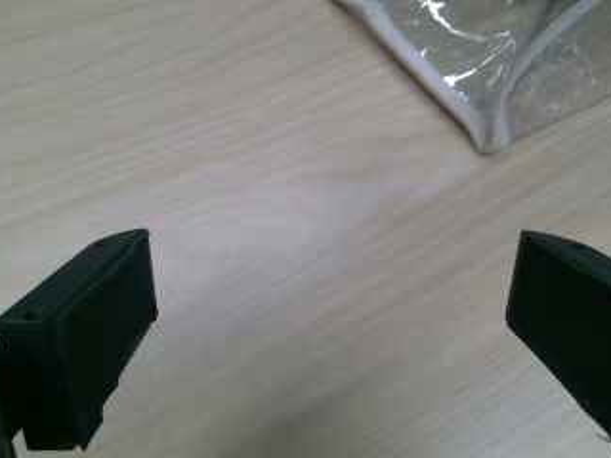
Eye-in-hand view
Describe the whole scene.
Two black gripper jaws reach in from the left and right edges, open above a pale wood-grain surface. In the upper right, partly out of view, is a clear, shiny plastic item with whitish edging that looks like a bag or pouch. The rest of the surface is mostly bare.
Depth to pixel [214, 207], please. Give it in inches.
6.7 inches
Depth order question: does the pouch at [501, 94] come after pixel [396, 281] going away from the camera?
yep
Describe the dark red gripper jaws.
The gripper jaws are black, not dark red.
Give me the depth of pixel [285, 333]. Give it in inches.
5.8 inches
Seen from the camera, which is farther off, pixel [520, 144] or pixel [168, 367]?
pixel [520, 144]
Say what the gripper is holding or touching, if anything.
Nothing; the jaws are open and empty.
